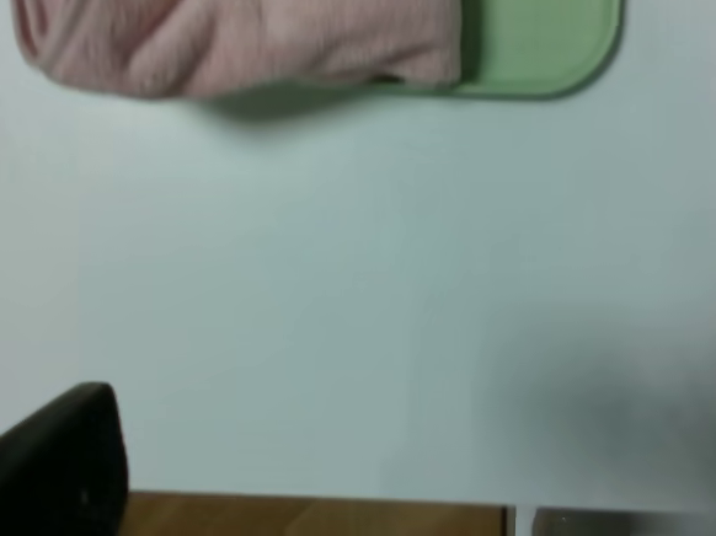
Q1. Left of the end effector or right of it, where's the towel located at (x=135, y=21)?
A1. From what I can see, left.

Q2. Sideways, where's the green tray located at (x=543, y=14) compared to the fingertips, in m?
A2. Maybe 0.063m to the right.

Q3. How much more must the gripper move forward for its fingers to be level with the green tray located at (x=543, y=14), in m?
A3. The green tray located at (x=543, y=14) is 0.254m ahead.

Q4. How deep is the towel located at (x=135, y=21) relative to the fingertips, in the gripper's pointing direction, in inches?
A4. About 7.6in.

